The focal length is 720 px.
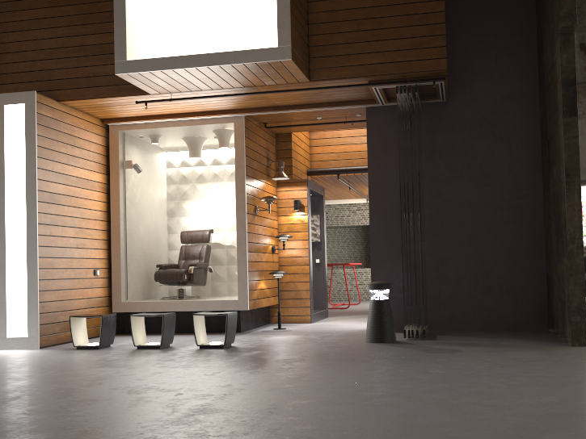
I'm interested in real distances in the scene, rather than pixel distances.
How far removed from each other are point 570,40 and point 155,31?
15.6 feet

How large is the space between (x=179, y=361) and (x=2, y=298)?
3.04 m

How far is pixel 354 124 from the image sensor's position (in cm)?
1101

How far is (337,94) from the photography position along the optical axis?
913 centimetres

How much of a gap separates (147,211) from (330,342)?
429 centimetres

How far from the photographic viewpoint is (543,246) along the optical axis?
9080mm

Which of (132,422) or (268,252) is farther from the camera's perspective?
(268,252)

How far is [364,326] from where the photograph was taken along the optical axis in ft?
34.1

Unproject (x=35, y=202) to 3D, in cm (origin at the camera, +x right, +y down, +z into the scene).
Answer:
(-305, -19, 866)

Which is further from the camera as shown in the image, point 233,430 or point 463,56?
point 463,56

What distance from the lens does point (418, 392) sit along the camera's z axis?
186 inches

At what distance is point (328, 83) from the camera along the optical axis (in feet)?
28.1

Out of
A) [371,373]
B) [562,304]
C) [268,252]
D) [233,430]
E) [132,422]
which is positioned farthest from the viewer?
[268,252]

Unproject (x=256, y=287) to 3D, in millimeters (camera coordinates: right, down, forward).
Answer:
(-518, 976, 10221)

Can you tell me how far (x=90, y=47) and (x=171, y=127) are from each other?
5.22 feet

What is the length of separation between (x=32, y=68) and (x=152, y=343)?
3907mm

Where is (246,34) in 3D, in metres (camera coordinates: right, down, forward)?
(-0.61, -2.44, 9.53)

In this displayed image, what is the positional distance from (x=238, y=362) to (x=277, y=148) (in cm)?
558

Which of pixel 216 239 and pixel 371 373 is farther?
pixel 216 239

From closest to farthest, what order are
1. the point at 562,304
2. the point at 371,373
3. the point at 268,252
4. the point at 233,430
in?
the point at 233,430 < the point at 371,373 < the point at 562,304 < the point at 268,252

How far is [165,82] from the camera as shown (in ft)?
27.6

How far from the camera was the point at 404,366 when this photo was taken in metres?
6.01

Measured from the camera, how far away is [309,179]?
42.1 ft
